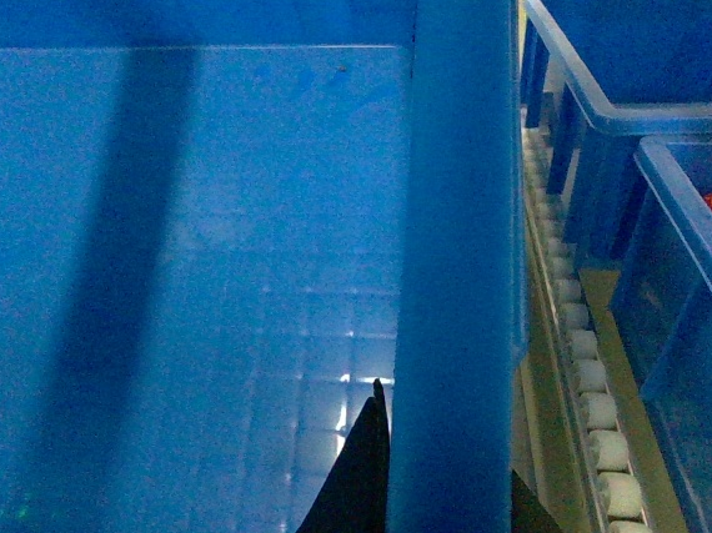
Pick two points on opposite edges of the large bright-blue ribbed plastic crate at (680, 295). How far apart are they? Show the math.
True span: about 27.4 cm
Edges: (680, 137), (680, 498)
Apparent span = 498 - 137 = 361 px
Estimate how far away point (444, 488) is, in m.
0.064
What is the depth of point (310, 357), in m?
0.236
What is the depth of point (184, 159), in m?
0.279
